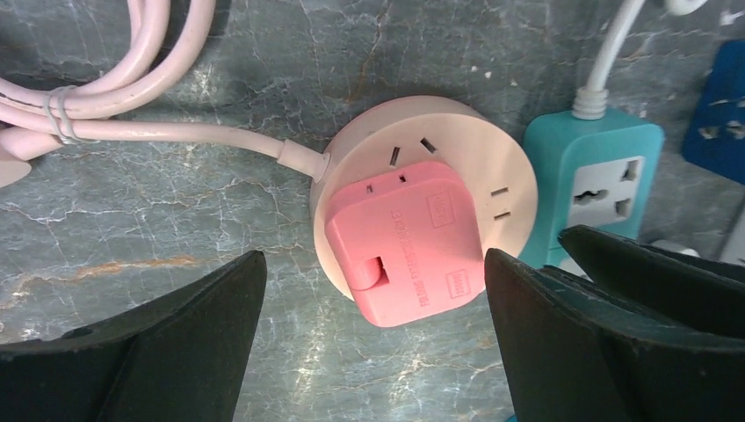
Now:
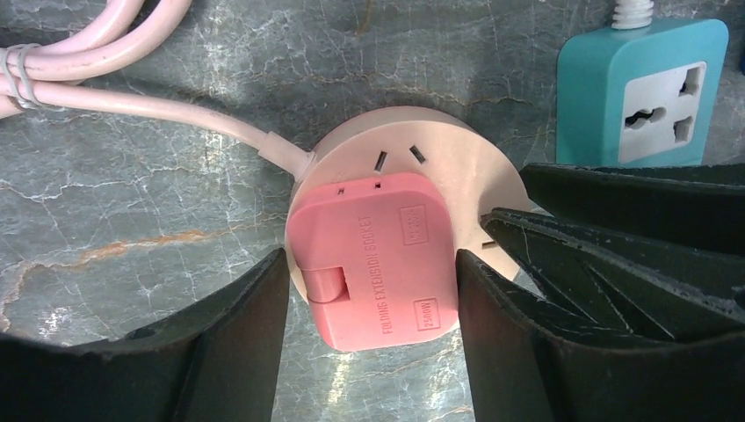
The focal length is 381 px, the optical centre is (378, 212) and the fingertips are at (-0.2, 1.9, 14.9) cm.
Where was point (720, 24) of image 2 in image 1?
[657, 128]
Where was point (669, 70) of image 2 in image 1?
[614, 161]
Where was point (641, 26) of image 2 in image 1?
[595, 119]
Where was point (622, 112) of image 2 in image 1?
[572, 191]
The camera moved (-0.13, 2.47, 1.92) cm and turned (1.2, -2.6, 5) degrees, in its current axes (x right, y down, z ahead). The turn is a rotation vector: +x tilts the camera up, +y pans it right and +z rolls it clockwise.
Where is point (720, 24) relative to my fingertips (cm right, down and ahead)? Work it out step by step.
In image 1: (657, 128)
Lens distortion: small
With the camera's turn undone = (657, 128) rotated by (-1.2, 2.6, -5) degrees = (674, 108)
Shift in y = 108 - 24 = 84 px
Pixels from centre = 108 - 212 = -104 px
Depth = (focal length × move down - pixels from centre × move ahead) / shift = (381 × 2.47 - (-104) × 1.92) / 84 = (941.07 - (-199.68)) / 84 = 1140.75 / 84 = 13.6 cm
Right of the camera = (x - centre x) × depth / focal length = (720 - 378) × 13.6 / 381 = 12.2 cm
Down from the camera = (y - centre y) × depth / focal length = (24 - 212) × 13.6 / 381 = -6.7 cm
Offset = (right, down, depth) - fingertips = (12.2, -6.7, 13.6) - (-0.2, 1.9, 14.9) = (12.4, -8.6, -1.3) cm
Between the fingers? no
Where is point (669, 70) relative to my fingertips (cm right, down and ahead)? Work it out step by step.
In image 1: (614, 161)
Lens distortion: small
With the camera's turn undone = (614, 161) rotated by (-1.2, 2.6, -5) degrees = (633, 146)
Shift in y = 146 - 70 = 76 px
Pixels from centre = 146 - 212 = -66 px
Depth = (focal length × move down - pixels from centre × move ahead) / shift = (381 × 2.47 - (-66) × 1.92) / 76 = (941.07 - (-126.72)) / 76 = 1067.79 / 76 = 14.0 cm
Right of the camera = (x - centre x) × depth / focal length = (669 - 378) × 14.0 / 381 = 10.7 cm
Down from the camera = (y - centre y) × depth / focal length = (70 - 212) × 14.0 / 381 = -5.2 cm
Offset = (right, down, depth) - fingertips = (10.7, -5.2, 14.0) - (-0.2, 1.9, 14.9) = (10.9, -7.1, -0.9) cm
Between the fingers? no
